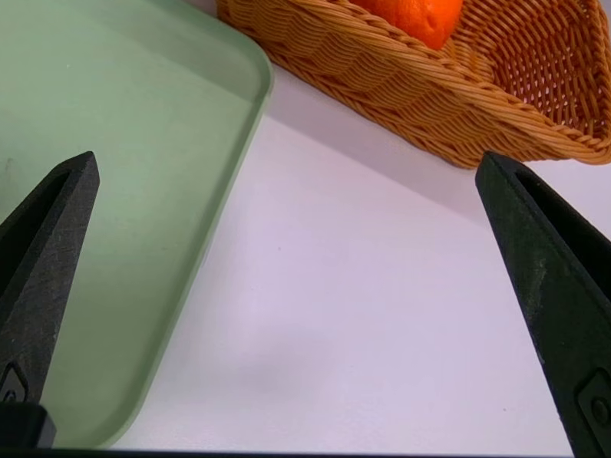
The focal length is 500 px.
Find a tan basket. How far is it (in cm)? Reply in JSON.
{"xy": [465, 92], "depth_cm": 27.3}
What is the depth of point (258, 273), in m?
0.27
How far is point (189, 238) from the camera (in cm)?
26.6
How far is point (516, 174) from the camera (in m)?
0.11
